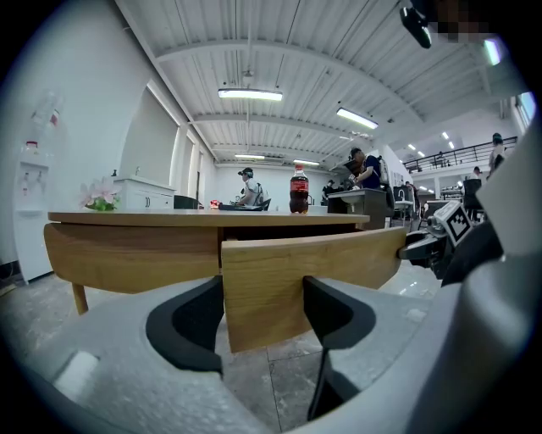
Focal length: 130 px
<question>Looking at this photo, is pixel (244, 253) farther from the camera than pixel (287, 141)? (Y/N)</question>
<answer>N.</answer>
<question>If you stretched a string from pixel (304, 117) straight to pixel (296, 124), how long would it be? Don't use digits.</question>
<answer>Twenty-eight centimetres.</answer>
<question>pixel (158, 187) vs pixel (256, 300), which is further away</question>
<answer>Pixel (158, 187).</answer>
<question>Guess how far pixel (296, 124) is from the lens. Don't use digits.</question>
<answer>Two hundred ninety-seven centimetres.</answer>
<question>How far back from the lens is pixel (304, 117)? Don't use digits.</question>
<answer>Two hundred eighty-six centimetres.</answer>
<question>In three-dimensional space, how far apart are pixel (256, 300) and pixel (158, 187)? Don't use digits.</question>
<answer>Two hundred six centimetres.</answer>
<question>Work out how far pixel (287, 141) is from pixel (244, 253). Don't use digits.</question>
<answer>Five hundred nine centimetres.</answer>
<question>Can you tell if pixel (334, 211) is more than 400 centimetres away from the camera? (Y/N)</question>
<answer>N.</answer>
